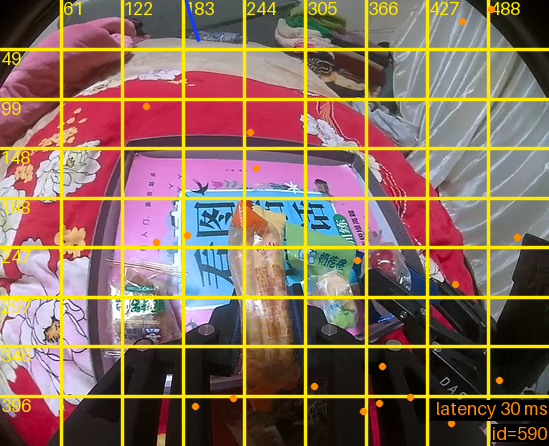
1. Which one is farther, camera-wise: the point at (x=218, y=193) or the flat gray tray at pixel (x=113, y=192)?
The point at (x=218, y=193).
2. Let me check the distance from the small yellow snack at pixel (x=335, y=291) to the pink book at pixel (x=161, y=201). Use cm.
17.0 centimetres.
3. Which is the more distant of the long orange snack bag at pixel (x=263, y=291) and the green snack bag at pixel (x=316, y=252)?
The green snack bag.
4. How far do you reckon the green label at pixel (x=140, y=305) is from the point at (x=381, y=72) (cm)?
201.5 centimetres.
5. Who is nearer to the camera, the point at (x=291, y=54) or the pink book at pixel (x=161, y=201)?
The pink book at pixel (x=161, y=201).
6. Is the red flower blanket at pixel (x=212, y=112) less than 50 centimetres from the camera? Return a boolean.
True
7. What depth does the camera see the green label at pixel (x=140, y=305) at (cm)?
10.5 centimetres.
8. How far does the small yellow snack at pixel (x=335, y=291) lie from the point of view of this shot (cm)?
14.7 centimetres.
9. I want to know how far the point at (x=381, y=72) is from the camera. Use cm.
117.3 centimetres.
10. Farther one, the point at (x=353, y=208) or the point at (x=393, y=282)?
The point at (x=353, y=208).
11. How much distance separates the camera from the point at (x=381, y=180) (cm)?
31.1 centimetres.
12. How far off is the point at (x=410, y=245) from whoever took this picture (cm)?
21.0 centimetres.
